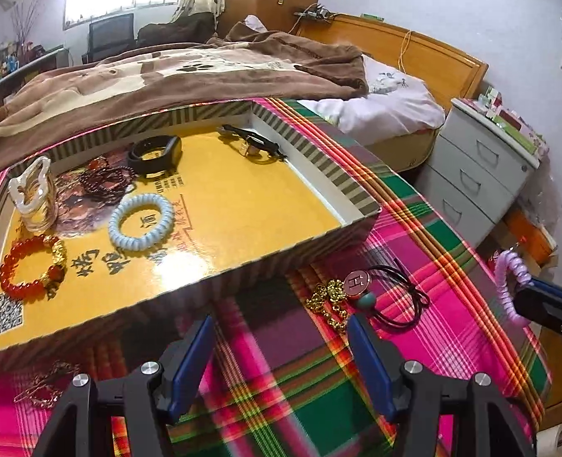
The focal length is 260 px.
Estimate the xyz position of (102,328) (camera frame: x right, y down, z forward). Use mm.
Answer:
(-93, 49, 100)

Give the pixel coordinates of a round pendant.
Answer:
(356, 283)

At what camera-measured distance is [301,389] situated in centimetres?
11.6

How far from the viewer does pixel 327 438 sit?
0.097 meters

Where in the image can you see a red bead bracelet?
(31, 269)

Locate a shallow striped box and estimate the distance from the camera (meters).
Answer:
(270, 258), 0.137 meters

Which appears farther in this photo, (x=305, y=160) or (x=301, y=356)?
(x=305, y=160)

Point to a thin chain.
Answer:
(44,387)

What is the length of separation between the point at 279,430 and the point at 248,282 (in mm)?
85

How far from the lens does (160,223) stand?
166 mm

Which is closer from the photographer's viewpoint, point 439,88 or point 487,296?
point 487,296

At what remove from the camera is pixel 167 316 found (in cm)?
12.7

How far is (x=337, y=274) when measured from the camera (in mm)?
173

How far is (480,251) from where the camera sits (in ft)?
2.739

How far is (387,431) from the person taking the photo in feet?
0.326

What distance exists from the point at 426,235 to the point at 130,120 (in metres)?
0.340

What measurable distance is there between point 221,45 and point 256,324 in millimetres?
1840

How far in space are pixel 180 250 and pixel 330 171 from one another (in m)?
0.139

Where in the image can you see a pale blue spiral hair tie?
(141, 224)

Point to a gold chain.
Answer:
(328, 300)

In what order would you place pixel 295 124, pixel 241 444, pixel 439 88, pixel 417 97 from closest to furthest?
1. pixel 241 444
2. pixel 295 124
3. pixel 417 97
4. pixel 439 88

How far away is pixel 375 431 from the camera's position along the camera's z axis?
100mm

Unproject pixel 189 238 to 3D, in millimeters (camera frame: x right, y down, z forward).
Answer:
(-65, 6, 173)
